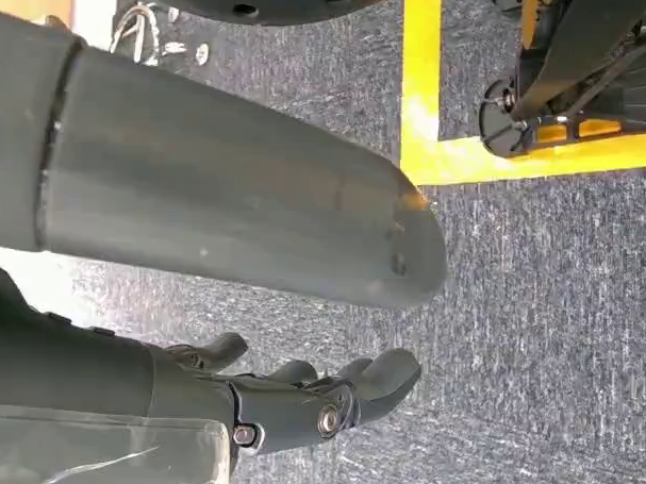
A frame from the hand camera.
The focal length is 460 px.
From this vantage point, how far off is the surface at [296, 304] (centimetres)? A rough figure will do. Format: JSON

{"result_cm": 80}

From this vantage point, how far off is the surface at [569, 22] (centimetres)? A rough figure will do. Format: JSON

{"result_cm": 30}

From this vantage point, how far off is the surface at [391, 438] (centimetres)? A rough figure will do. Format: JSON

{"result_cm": 67}

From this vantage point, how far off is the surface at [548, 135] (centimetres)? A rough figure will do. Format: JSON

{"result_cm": 55}

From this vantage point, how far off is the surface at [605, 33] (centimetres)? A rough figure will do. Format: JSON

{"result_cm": 31}

